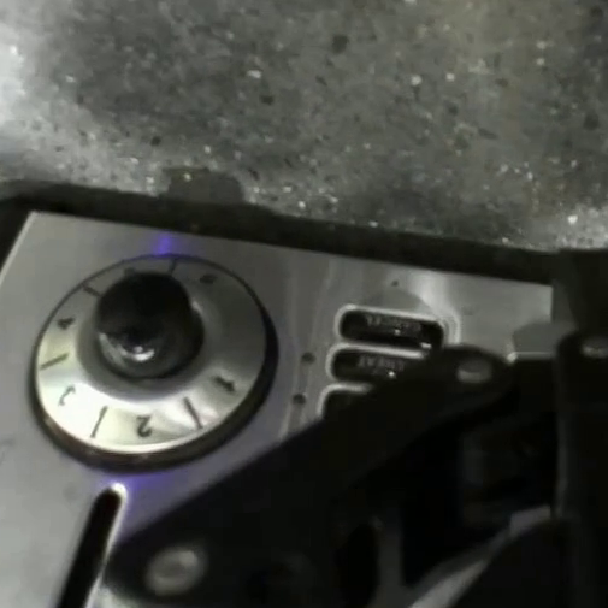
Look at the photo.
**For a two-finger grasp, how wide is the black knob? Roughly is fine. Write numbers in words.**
Two centimetres.

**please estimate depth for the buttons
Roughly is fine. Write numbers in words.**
Twenty-one centimetres.

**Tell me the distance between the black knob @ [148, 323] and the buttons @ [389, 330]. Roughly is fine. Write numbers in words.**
Six centimetres.

